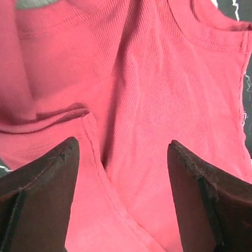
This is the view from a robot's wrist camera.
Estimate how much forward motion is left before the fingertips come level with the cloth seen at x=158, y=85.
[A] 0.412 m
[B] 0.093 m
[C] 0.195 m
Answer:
[B] 0.093 m
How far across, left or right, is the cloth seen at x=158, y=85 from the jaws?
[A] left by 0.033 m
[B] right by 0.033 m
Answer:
[B] right by 0.033 m
